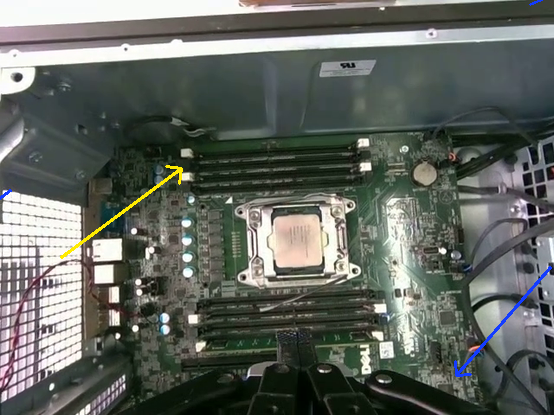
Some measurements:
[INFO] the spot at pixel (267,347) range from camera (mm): 281
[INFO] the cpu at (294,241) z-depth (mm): 284
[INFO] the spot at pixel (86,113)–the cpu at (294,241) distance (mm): 175
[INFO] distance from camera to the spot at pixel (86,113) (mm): 216
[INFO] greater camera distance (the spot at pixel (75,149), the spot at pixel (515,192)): spot at pixel (515,192)
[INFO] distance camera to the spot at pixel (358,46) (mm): 152
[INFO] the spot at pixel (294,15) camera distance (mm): 153
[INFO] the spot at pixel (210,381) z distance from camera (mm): 105
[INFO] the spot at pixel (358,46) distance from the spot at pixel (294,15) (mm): 32
